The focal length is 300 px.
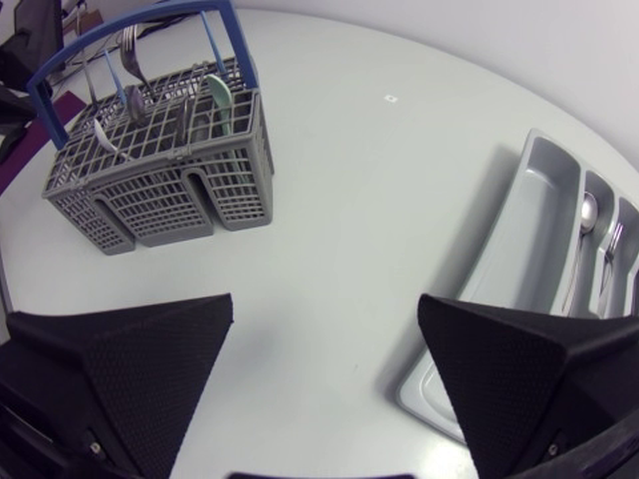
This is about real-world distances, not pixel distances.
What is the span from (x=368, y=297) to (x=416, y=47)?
54.8 cm

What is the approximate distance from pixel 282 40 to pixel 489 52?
0.44 m

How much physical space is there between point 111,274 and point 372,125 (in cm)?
37.6

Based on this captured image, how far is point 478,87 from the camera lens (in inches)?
17.45

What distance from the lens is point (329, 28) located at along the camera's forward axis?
22.70 inches

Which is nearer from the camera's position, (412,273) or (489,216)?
(412,273)

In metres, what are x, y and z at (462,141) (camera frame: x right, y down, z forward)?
(0.195, -0.132, 0.365)

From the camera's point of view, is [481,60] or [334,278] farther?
[481,60]

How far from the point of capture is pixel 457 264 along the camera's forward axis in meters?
0.28

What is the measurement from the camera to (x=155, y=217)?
0.860 ft

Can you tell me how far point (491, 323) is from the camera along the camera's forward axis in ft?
0.20

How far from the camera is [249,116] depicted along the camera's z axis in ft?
0.72

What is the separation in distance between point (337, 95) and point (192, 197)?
0.29 m

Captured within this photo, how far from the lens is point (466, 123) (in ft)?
1.27

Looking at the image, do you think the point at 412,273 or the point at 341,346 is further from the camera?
the point at 412,273

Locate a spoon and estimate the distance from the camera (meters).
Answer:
(587, 212), 0.272 meters

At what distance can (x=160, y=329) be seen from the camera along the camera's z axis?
0.06 metres

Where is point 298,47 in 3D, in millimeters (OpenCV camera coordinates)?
(-45, -389, 524)
